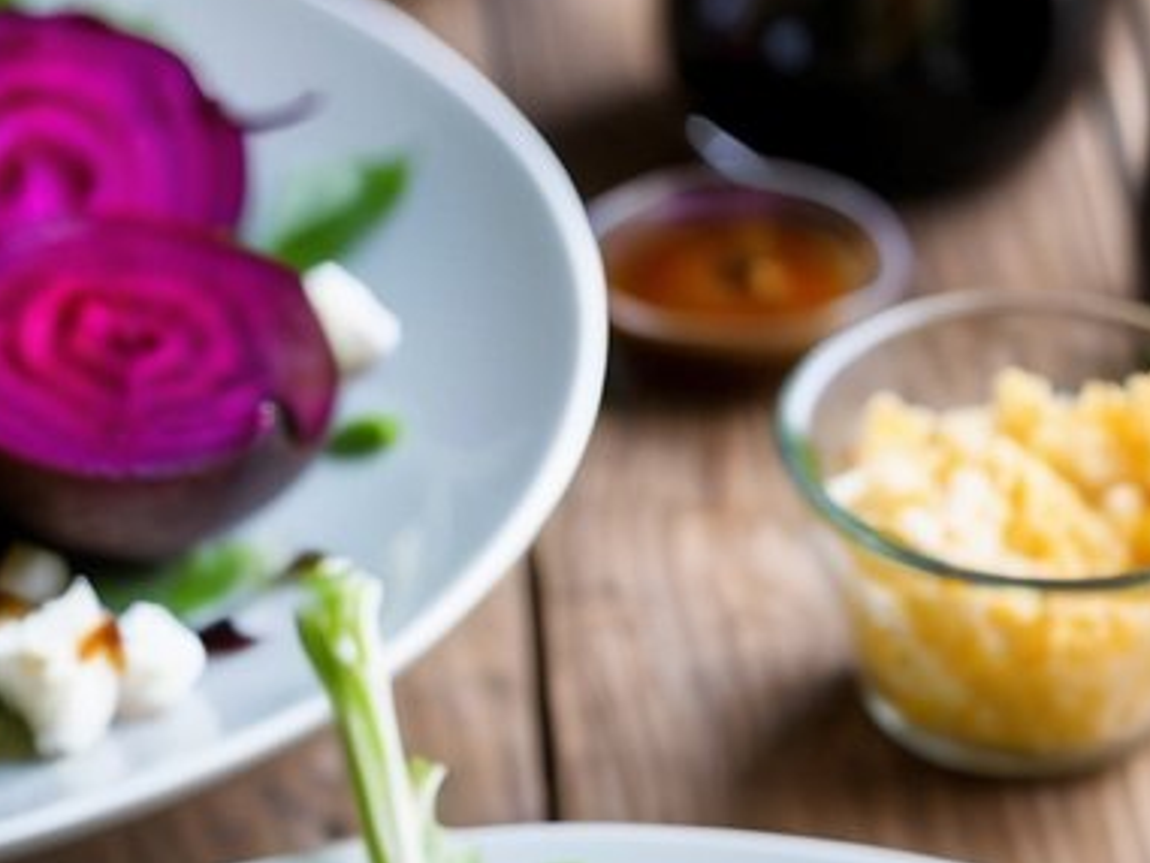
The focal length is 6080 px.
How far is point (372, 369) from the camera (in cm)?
91.9
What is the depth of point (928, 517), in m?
0.89
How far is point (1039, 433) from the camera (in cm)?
90.8
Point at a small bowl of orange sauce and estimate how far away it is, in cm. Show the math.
Pixel: (744, 261)
Endpoints: (605, 270), (913, 254)
Size in pixels = sqrt((913 - 605)**2 + (270 - 254)**2) = 308 px
Actual size ~ 5.0 cm
Distance = focal length * actual size / size in pixels = 6080 * 5.0 / 308 = 98.7 cm
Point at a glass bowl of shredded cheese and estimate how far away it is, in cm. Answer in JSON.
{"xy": [1039, 514], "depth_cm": 89.3}
